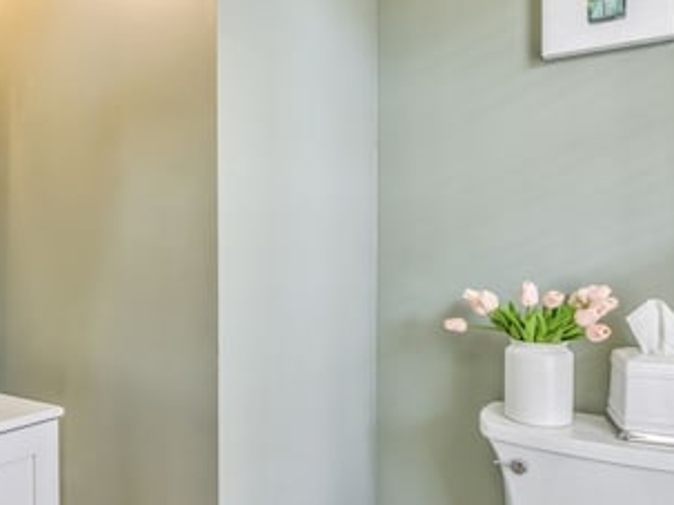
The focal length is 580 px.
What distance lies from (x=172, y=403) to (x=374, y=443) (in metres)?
0.79

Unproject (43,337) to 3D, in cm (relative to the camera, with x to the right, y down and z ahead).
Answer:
(-73, 21, 132)

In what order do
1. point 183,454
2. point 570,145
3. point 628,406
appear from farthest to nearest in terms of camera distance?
1. point 570,145
2. point 628,406
3. point 183,454

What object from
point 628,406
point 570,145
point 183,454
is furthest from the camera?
point 570,145

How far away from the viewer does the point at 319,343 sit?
1.47 meters

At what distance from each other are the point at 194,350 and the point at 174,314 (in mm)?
88

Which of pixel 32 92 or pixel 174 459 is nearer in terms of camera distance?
pixel 174 459

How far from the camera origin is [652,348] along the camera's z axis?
1408mm

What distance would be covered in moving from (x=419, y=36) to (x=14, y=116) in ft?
3.71

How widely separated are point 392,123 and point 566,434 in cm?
93

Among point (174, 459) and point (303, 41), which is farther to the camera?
point (303, 41)

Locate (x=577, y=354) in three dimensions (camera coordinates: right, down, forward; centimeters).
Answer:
(56, 26, 158)

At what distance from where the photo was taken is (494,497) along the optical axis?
5.32ft

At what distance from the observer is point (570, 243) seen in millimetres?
1601

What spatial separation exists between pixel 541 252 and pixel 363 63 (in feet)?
2.28

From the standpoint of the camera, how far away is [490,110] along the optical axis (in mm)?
1686

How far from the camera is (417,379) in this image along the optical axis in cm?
173

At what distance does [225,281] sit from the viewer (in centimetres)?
113

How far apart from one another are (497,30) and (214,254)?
40.6 inches

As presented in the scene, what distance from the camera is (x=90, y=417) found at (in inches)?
49.0

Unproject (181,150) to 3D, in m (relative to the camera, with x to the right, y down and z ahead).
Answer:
(-0.32, -0.21, 1.15)

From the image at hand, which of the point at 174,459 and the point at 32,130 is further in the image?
the point at 32,130

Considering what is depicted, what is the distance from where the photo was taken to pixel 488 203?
1678mm
